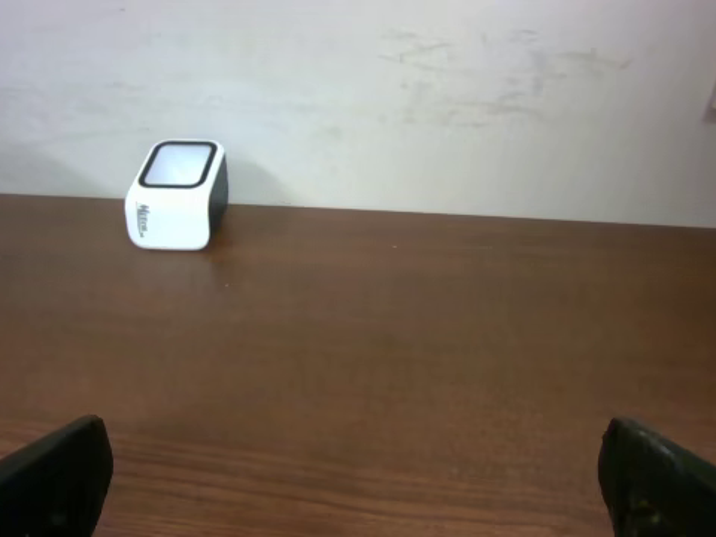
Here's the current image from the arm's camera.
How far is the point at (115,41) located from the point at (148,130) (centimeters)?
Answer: About 10.6 centimeters.
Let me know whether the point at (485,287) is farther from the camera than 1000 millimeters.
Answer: No.
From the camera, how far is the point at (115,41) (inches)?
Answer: About 21.9 inches.
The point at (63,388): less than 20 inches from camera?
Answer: Yes.
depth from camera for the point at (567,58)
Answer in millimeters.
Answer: About 525 millimeters.
